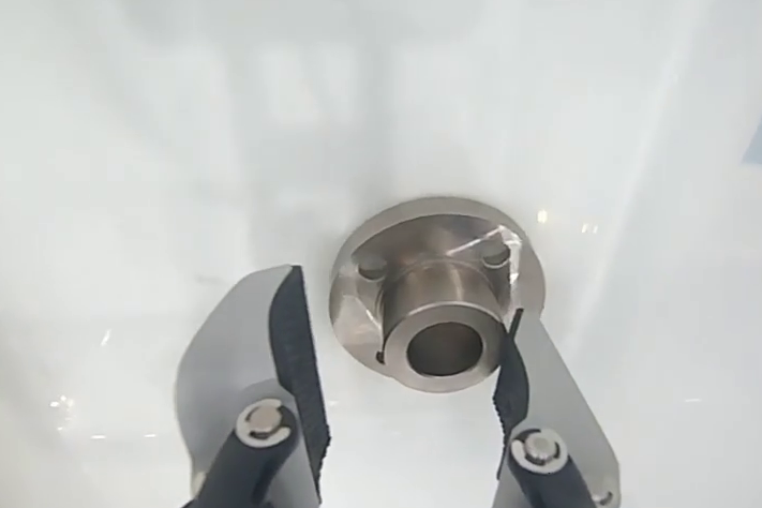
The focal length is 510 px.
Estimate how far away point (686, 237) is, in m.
0.135
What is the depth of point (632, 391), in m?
0.176
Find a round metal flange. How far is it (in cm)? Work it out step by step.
Pixel: (428, 284)
Endpoints: (356, 230), (501, 340)
Apparent size = √((501 − 356)² + (340 − 230)²) = 182 px
Physical size ≈ 4.3 cm
Distance = focal length × physical size / apparent size = 510 × 4.3 / 182 = 12.0 cm
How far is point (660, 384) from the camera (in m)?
0.174
